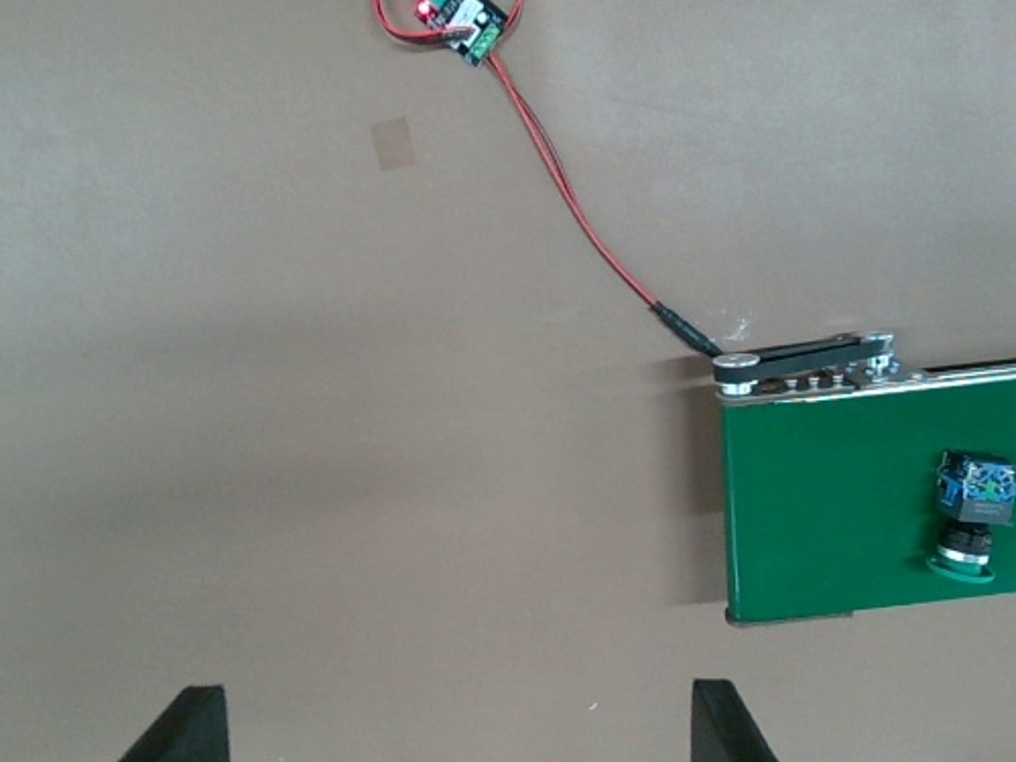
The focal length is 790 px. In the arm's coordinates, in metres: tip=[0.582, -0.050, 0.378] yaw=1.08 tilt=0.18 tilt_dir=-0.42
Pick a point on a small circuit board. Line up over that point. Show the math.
Small circuit board: at (452, 3)
Where the gripper would land: (491, 344)
Offset right in the image ≈ -0.020 m
Offset up in the image ≈ 0.213 m
Image right, in the arm's axes = (cos(yaw), sin(yaw)) = (cos(1.08), sin(1.08)) = (0.471, 0.882)
Image up, in the arm's axes = (-sin(yaw), cos(yaw)) = (-0.882, 0.471)
Move = offset right × image right + offset up × image up = -0.020 × (0.471, 0.882) + 0.213 × (-0.882, 0.471) = (-0.197, 0.083) m
New position = tip + move = (0.582, -0.050) + (-0.197, 0.083) = (0.385, 0.033) m
Distance to move = √((-0.197)² + 0.083²) = 0.214 m
Lined up before the move (within 0.02 m)? 0.214 ≥ 0.02, so no
